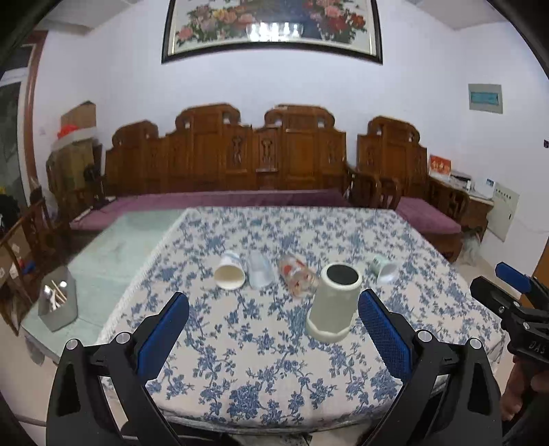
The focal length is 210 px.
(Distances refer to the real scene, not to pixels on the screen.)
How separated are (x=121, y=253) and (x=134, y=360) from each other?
2.325ft

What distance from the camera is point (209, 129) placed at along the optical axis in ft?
4.614

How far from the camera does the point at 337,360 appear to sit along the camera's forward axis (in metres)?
0.310

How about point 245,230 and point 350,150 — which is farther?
point 350,150

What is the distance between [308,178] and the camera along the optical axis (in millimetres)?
1509

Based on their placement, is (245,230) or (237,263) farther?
(245,230)

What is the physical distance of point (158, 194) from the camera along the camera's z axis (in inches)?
58.36

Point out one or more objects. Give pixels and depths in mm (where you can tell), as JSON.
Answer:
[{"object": "cream cup", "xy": [334, 306], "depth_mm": 306}, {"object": "bench we see stacked boxes", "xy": [77, 118]}, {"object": "carved wooden bench", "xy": [240, 154], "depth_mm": 1465}, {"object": "matching armchair", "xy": [405, 161], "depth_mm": 1447}, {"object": "pale wall", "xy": [102, 85]}, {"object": "flowered tablecloth", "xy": [260, 370], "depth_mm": 296}]

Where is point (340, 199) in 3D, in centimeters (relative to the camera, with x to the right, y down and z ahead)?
(43.7, -22.1, 133.7)

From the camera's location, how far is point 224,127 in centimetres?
140.5

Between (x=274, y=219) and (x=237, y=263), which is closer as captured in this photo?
(x=237, y=263)

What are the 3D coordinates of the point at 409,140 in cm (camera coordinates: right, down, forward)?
(114.4, -78.5, 139.8)

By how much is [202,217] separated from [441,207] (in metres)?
1.683

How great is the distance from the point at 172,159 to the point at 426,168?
7.053 feet

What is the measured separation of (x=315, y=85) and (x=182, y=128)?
107.8cm

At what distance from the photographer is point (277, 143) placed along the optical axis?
1.445m

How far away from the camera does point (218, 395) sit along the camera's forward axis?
0.816ft

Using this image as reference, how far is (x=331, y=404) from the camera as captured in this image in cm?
23.6
